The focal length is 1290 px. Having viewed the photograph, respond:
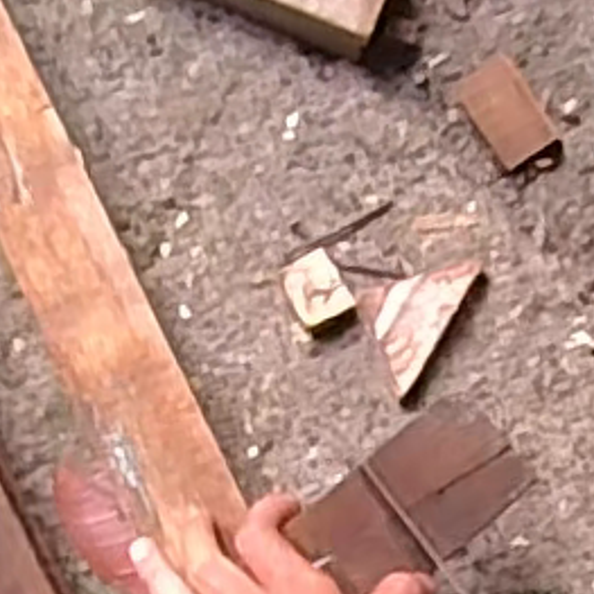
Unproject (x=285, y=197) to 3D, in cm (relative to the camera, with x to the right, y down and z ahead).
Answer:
(-0.6, -5.8, 75.7)

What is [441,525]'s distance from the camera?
57.8 centimetres

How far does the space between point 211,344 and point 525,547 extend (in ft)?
0.686

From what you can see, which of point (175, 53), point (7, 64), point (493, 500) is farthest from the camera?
point (175, 53)

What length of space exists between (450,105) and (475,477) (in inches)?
10.93

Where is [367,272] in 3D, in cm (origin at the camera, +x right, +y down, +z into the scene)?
(4.0, -1.4, 73.9)

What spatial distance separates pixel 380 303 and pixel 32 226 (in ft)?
0.625

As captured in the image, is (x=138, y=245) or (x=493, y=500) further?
(x=138, y=245)

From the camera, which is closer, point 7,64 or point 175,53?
point 7,64

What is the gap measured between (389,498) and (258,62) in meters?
0.312

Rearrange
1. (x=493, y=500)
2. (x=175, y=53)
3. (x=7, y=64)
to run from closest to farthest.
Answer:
(x=493, y=500) → (x=7, y=64) → (x=175, y=53)

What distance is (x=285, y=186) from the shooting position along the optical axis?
2.489 ft

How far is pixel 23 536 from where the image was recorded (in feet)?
2.134

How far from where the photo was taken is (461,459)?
585mm

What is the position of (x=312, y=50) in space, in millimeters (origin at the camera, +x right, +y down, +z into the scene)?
(10, -149, 780)

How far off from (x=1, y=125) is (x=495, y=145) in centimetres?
27.8

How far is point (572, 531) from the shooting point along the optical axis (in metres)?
0.697

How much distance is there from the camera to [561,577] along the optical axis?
692mm

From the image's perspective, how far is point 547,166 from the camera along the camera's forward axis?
75.8 centimetres

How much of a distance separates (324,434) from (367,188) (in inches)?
5.77

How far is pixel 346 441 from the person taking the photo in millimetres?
720

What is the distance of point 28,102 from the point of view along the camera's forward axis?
697mm

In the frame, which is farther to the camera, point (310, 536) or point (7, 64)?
point (7, 64)
